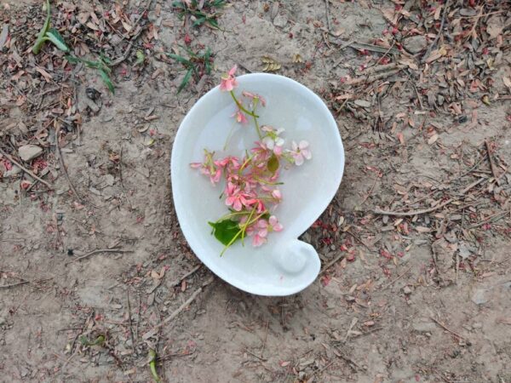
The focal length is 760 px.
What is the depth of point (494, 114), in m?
0.809
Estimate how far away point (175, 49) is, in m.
0.815
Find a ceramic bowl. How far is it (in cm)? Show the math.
Pixel: (295, 189)
Edges: (256, 293), (261, 73)
Span in pixels = sqrt((261 - 256)**2 + (293 - 73)**2) = 220 px
True span ~ 23.0 cm
Depth = focal length * true span / span in pixels = 760 * 23.0 / 220 = 79.5 cm
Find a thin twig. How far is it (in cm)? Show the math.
Pixel: (412, 211)
Edges: (374, 213), (454, 200)
Span in pixels = sqrt((454 - 374)**2 + (213 - 200)**2) = 81 px
True span ~ 8.6 cm
Depth = focal length * true span / span in pixels = 760 * 8.6 / 81 = 80.7 cm
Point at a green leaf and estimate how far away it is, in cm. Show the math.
Pixel: (226, 231)
Edges: (208, 222), (238, 235)
Span in pixels = sqrt((238 - 208)**2 + (235 - 222)**2) = 33 px
True span ~ 3.5 cm
Depth = focal length * true span / span in pixels = 760 * 3.5 / 33 = 80.6 cm
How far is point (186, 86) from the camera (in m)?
0.815
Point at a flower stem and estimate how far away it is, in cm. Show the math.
Pixel: (242, 231)
Edges: (220, 254), (266, 210)
Span in pixels = sqrt((266 - 220)**2 + (254 - 210)**2) = 64 px
True span ~ 6.5 cm
Depth = focal length * true span / span in pixels = 760 * 6.5 / 64 = 77.2 cm
